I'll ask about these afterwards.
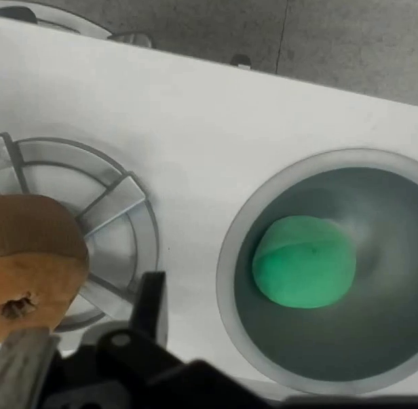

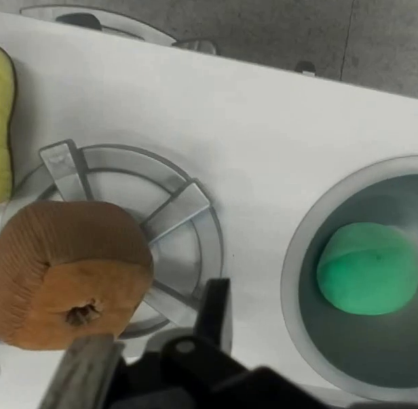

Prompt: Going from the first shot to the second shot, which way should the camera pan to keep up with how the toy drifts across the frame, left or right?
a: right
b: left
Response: a

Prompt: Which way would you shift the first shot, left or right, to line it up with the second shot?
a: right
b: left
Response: a

